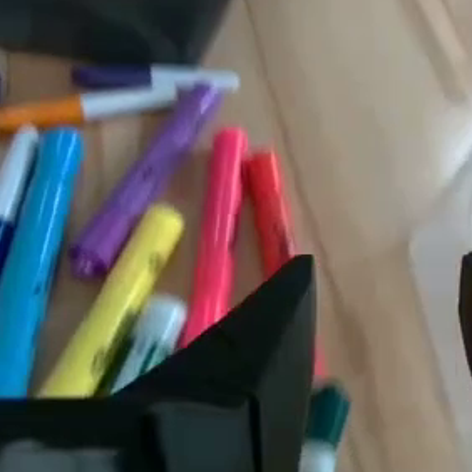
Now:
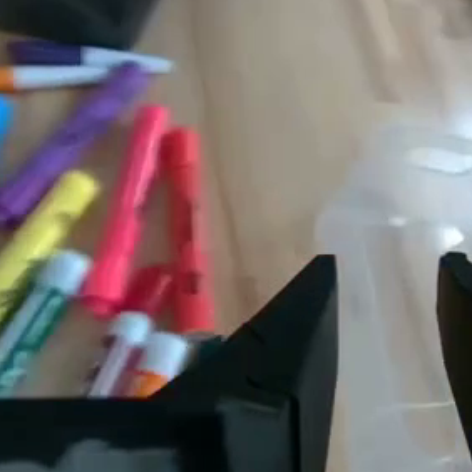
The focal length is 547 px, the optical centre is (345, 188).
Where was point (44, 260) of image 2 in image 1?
[138, 310]
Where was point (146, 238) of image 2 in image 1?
[238, 277]
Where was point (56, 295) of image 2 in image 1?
[156, 351]
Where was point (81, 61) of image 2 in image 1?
[150, 84]
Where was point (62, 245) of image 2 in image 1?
[155, 291]
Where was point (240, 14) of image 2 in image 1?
[301, 23]
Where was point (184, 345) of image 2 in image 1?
hidden
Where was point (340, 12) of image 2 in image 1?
[400, 15]
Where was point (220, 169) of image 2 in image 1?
[303, 193]
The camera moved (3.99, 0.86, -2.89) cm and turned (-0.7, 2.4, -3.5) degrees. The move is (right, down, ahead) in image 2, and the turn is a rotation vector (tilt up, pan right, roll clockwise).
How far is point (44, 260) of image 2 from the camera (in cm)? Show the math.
In image 1: (138, 310)
Lens distortion: small
Without the rotation = (138, 310) rotated by (0.7, -2.4, 3.5) degrees = (105, 291)
Shift in x = 105 − 44 = 61 px
Pixels from centre = 105 − 345 = -240 px
Depth = (focal length × move right − pixels from centre × move ahead) / shift = (547 × 3.99 − (-240) × (-2.89)) / 61 = (2182.53 − 693.6) / 61 = 1488.93 / 61 = 24.4 cm
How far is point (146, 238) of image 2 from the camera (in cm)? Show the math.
In image 1: (238, 277)
Lens distortion: small
Without the rotation = (238, 277) rotated by (0.7, -2.4, 3.5) degrees = (209, 264)
Shift in x = 209 − 146 = 63 px
Pixels from centre = 209 − 345 = -136 px
Depth = (focal length × move right − pixels from centre × move ahead) / shift = (547 × 3.99 − (-136) × (-2.89)) / 63 = (2182.53 − 393.04) / 63 = 1789.49 / 63 = 28.4 cm
